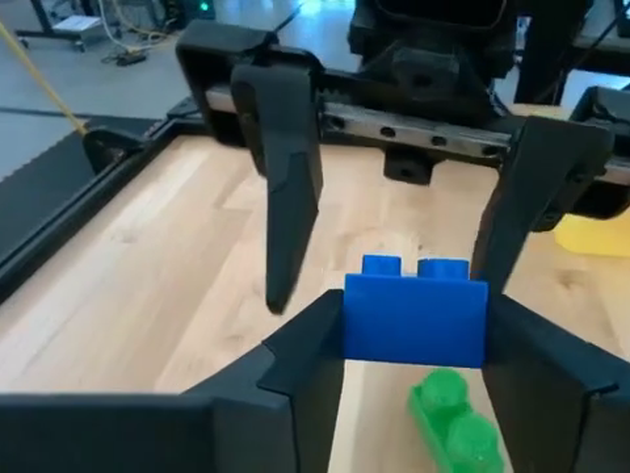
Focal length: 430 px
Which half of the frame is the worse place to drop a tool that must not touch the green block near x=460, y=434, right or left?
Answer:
right
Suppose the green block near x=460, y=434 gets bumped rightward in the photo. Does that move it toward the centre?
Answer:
no
